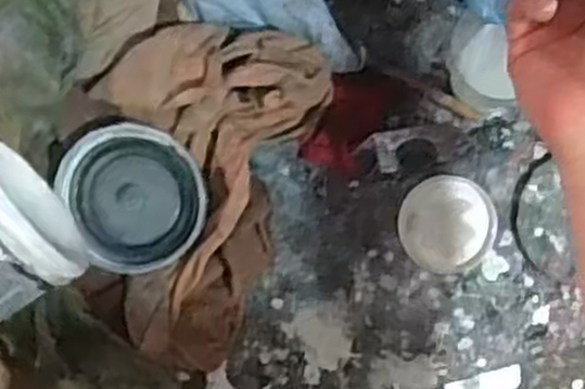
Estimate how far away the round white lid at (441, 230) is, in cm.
61.4
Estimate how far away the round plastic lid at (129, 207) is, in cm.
57.4
